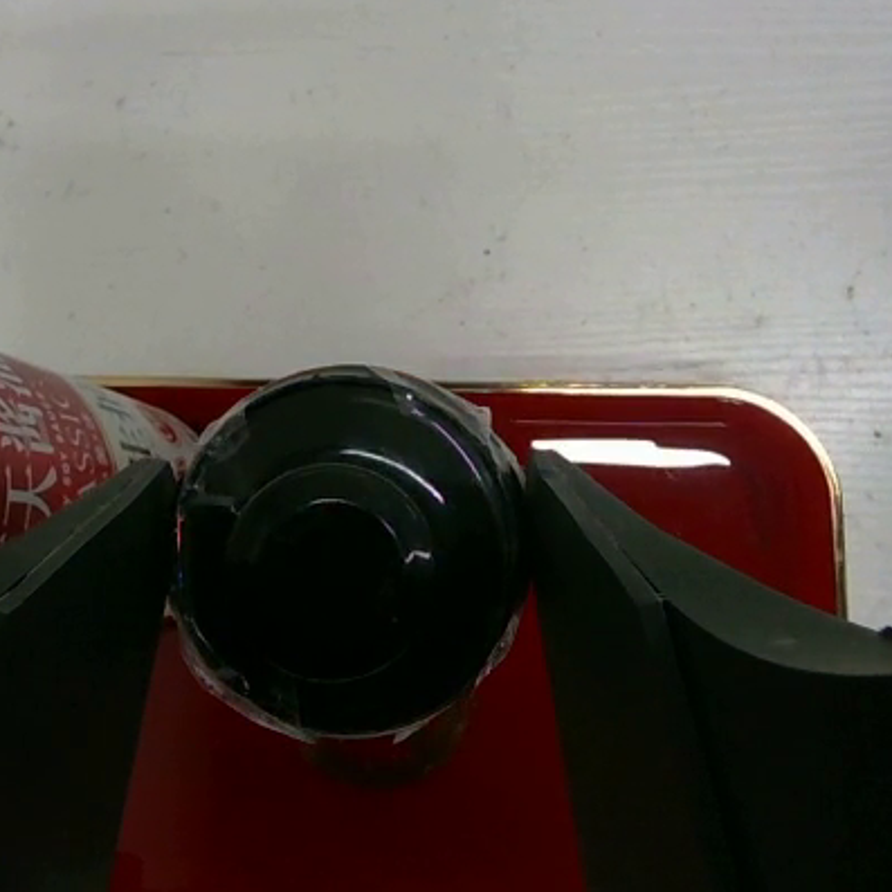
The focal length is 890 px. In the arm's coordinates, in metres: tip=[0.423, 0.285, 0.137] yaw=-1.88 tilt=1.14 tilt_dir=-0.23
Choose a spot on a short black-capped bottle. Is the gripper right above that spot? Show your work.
Short black-capped bottle: at (349, 578)
Spot straight below the gripper: (349, 475)
Error right in the picture ≈ 0.005 m
Error up in the picture ≈ -0.017 m
Picture right, in the arm's axes = (cos(yaw), sin(yaw)) = (cos(-1.88), sin(-1.88)) = (-0.304, -0.953)
Picture up, in the arm's axes = (-sin(yaw), cos(yaw)) = (0.953, -0.304)
Move = error right * picture right + error up * picture up = 0.005 * (-0.304, -0.953) + (-0.017) * (0.953, -0.304) = (-0.018, 0.000) m
Goal = tip + move = (0.423, 0.285) + (-0.018, 0.000) = (0.405, 0.285) m
Length of the move = sqrt((-0.018)^2 + 0.000^2) = 0.018 m
Lined up (within 0.02 m)? 0.018 < 0.02, so yes
